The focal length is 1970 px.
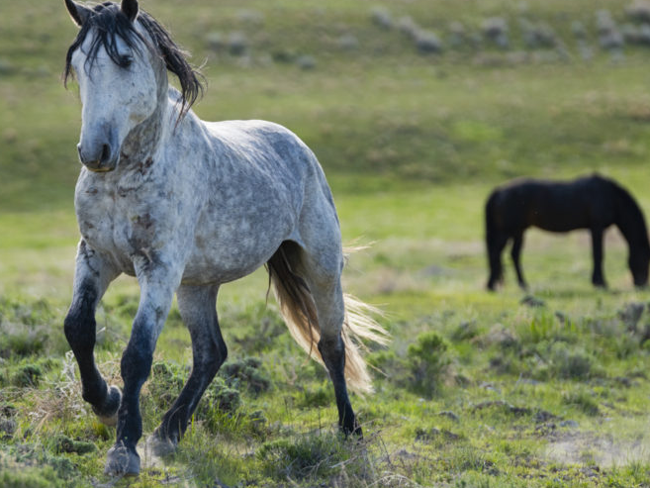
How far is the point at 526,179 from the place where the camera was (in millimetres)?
39164

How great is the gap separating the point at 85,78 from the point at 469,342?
11361 mm

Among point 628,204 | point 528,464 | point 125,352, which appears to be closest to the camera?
point 125,352

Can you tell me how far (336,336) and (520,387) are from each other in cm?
403

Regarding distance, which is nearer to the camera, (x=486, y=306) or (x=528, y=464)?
(x=528, y=464)

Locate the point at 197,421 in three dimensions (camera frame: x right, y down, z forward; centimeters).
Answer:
(-83, 115, 1274)

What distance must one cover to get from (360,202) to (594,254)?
38289 mm

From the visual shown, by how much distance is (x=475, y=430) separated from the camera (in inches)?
575

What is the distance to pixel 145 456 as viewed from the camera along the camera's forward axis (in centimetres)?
1130

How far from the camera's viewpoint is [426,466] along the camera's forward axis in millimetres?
12325

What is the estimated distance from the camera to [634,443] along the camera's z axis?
13992 mm

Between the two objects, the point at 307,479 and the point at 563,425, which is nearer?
the point at 307,479

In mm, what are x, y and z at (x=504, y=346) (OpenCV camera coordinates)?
(1817, 1044, 20065)

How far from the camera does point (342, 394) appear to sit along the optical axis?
13446 mm

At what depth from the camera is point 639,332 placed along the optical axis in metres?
21.4

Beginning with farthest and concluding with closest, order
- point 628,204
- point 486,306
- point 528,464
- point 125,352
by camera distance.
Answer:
point 628,204, point 486,306, point 528,464, point 125,352

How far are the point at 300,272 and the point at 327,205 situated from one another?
1.68ft

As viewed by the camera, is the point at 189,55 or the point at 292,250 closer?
the point at 189,55

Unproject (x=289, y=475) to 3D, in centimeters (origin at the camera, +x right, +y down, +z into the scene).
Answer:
(-21, 135, 1148)

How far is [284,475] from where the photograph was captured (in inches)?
456

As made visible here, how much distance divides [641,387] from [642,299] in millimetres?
11496

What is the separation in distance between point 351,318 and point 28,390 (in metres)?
2.72

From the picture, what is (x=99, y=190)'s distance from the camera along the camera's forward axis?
409 inches
